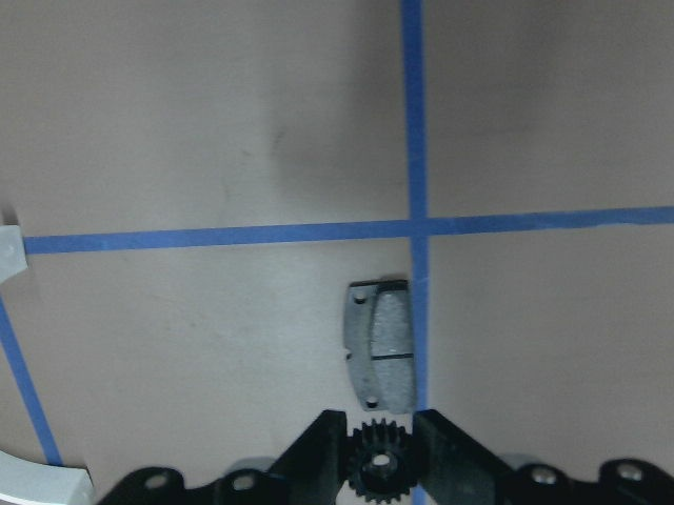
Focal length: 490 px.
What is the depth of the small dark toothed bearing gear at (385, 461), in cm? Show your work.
Physical size: about 1.5 cm
Endpoints: (349, 461), (411, 461)
Size in the image = 411 - 349 = 62 px
Depth = focal length * physical size / size in the image = 490 * 1.5 / 62 = 11.9 cm
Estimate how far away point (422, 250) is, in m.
0.271
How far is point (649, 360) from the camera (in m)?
0.303
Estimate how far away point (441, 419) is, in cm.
13.9
